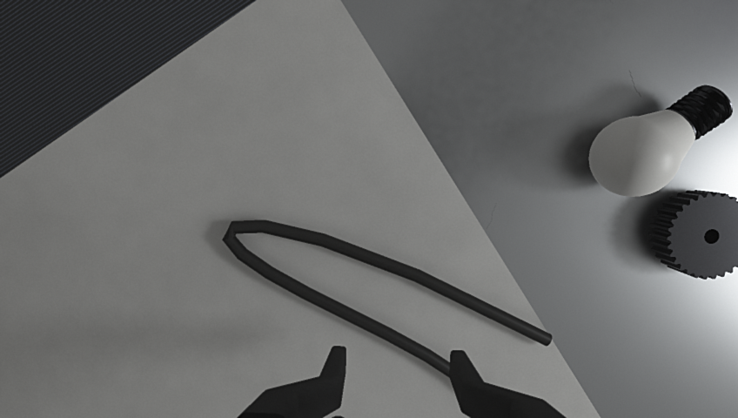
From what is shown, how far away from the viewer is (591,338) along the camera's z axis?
0.201m

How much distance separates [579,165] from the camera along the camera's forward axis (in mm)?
191

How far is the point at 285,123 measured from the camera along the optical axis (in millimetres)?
188

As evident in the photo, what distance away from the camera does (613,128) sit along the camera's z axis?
17.0cm

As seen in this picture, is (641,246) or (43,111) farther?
(43,111)

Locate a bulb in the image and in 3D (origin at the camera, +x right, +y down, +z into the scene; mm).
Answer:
(654, 143), at (103, -24, 160)

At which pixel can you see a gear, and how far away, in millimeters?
(697, 233), 182 millimeters

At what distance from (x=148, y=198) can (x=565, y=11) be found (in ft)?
0.633

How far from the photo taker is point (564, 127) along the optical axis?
0.189 m

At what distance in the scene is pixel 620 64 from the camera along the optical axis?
0.186 metres

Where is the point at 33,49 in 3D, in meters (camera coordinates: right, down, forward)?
(-0.793, -0.378, 1.047)

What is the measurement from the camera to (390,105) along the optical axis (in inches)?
7.35

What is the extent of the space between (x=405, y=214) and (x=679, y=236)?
112 millimetres

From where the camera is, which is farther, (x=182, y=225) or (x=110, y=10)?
(x=110, y=10)

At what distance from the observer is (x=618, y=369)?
0.202 meters

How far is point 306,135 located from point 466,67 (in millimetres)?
73

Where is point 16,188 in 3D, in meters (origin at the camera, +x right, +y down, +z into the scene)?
(-0.152, -0.009, 0.191)

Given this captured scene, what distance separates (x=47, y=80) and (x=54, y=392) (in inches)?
44.32
